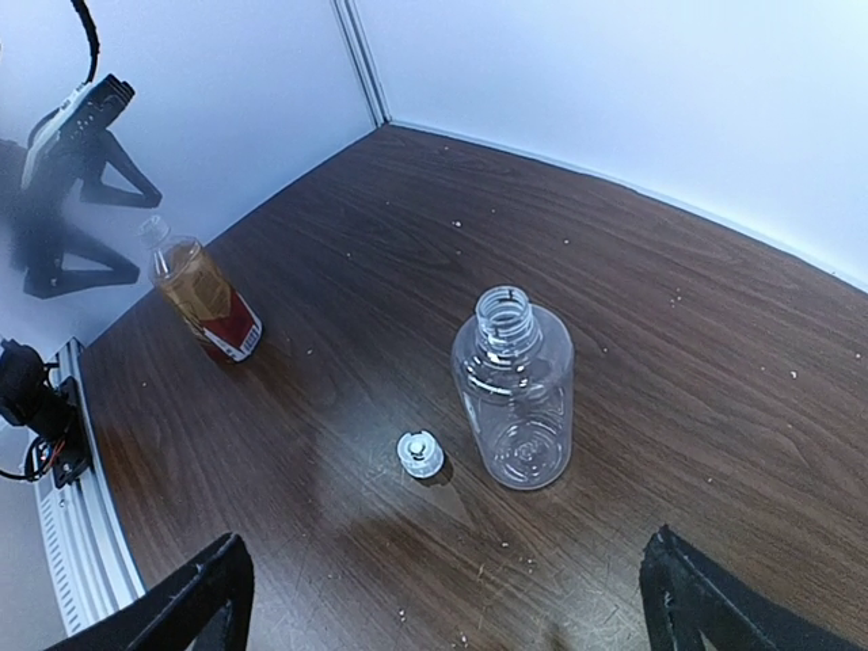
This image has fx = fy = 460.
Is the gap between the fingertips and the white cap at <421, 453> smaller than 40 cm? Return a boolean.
True
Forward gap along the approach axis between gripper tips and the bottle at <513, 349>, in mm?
Approx. 141 mm
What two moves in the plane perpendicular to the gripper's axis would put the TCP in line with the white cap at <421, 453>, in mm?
Left: 18 mm / down: 143 mm
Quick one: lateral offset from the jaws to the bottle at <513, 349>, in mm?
Right: 34 mm
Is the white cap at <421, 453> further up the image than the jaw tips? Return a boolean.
True
